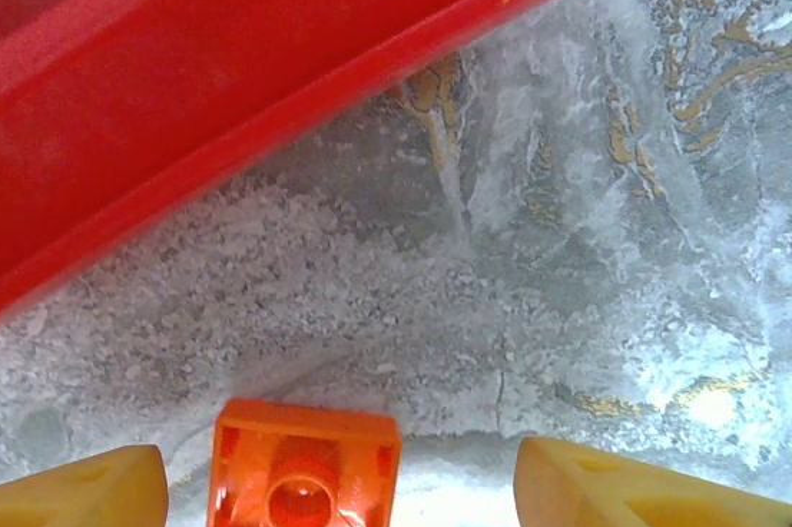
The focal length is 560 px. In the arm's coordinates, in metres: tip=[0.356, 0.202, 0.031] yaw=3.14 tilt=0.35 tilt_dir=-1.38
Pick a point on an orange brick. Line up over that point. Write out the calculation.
Orange brick: pixel (304, 516)
Spot straight below the gripper: (344, 452)
Gap right in the picture ≈ -0.007 m
Gap up in the picture ≈ -0.012 m
Picture right, in the arm's axes = (cos(yaw), sin(yaw)) = (cos(3.14), sin(3.14)) = (-1.000, 0.002)
Picture up, in the arm's axes = (-sin(yaw), cos(yaw)) = (-0.002, -1.000)
Move = gap right · picture right + gap up · picture up = -0.007 · (-1.000, 0.002) + (-0.012) · (-0.002, -1.000) = (0.007, 0.012) m
New position = tip + move = (0.356, 0.202) + (0.007, 0.012) = (0.363, 0.214) m
Distance to move = √(0.007² + 0.012²) = 0.014 m
Lined up before moving (within 0.02 m)? 0.014 < 0.02, so yes
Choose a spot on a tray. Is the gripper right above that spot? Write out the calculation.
Tray: pixel (162, 100)
Spot straight below the gripper: (344, 452)
Gap right in the picture ≈ -0.016 m
Gap up in the picture ≈ 0.055 m
Picture right, in the arm's axes = (cos(yaw), sin(yaw)) = (cos(3.14), sin(3.14)) = (-1.000, 0.002)
Picture up, in the arm's axes = (-sin(yaw), cos(yaw)) = (-0.002, -1.000)
Move = gap right · picture right + gap up · picture up = -0.016 · (-1.000, 0.002) + 0.055 · (-0.002, -1.000) = (0.016, -0.055) m
New position = tip + move = (0.356, 0.202) + (0.016, -0.055) = (0.372, 0.147) m
Distance to move = √(0.016² + (-0.055)²) = 0.057 m
Lined up (within 0.02 m)? 0.057 ≥ 0.02, so no
